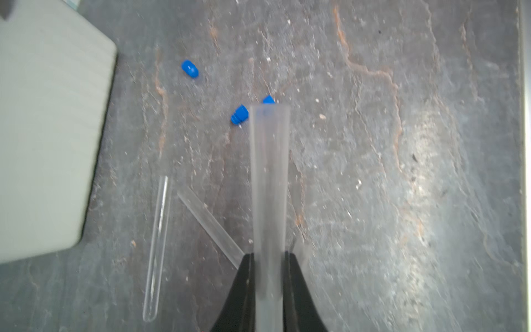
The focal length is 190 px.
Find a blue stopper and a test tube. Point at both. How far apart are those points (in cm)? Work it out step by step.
Blue stopper: pixel (189, 67), depth ~ 25.7 cm
Test tube: pixel (152, 292), depth ~ 21.7 cm
Offset in the image plane ~ 26.7 cm
Depth offset = 25.7 - 21.7 = 4.0 cm
Distance = sqrt(offset in the image plane**2 + depth offset**2) = sqrt(26.7**2 + 4.0**2) = 27.0 cm
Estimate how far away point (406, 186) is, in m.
0.168
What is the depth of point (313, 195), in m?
0.188
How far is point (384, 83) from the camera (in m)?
0.191
